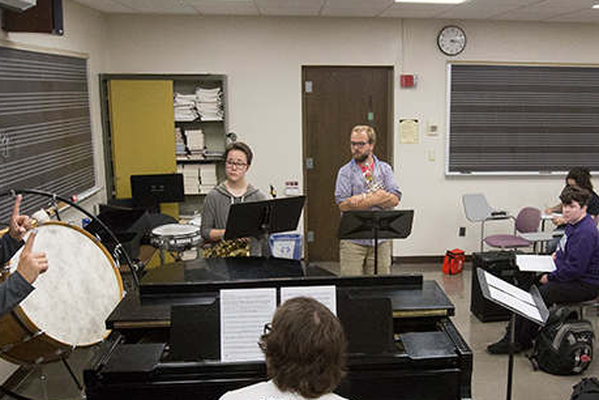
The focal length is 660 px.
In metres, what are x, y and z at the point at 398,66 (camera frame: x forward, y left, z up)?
(7.28, -1.10, 1.45)

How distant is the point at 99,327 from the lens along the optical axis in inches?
134

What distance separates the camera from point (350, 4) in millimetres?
6144

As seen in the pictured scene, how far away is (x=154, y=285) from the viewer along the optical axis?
2.92 m

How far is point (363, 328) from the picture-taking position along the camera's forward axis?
240 centimetres

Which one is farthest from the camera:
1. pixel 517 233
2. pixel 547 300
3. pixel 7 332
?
pixel 517 233

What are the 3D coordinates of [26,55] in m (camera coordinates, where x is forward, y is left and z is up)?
(5.07, 1.90, 1.00)

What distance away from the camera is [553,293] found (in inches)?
176

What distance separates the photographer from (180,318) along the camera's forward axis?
2417 mm

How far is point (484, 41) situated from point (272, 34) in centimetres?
230

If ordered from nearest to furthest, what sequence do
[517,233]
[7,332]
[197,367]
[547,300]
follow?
[197,367] < [7,332] < [547,300] < [517,233]

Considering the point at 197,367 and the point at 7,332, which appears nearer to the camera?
the point at 197,367

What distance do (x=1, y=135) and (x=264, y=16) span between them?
11.0 ft

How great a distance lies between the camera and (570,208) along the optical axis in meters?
4.45

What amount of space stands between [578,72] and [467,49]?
1330mm

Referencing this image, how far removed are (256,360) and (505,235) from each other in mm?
4980

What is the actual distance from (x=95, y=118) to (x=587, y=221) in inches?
185

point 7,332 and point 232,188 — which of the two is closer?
point 7,332

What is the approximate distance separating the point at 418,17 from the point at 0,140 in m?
4.31

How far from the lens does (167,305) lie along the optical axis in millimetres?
2847

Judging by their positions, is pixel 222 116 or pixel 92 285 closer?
pixel 92 285

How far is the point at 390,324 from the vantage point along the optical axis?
7.87 feet

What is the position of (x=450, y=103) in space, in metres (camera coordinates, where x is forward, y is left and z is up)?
(7.30, -1.69, 1.06)
